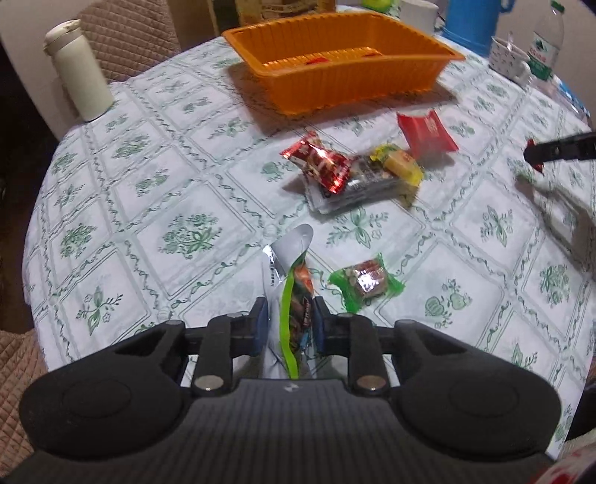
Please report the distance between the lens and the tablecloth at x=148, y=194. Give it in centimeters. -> It's about 24.5 centimeters away.
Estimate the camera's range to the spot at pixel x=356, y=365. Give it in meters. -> Around 0.069 meters.
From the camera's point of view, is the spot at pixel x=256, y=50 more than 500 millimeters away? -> No
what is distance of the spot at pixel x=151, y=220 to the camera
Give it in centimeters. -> Looks like 22.7 centimeters.
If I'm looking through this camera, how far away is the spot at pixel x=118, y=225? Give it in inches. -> The spot at pixel x=118, y=225 sits about 9.0 inches away.
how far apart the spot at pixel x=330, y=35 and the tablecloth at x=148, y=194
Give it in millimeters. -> 371 millimeters or so.
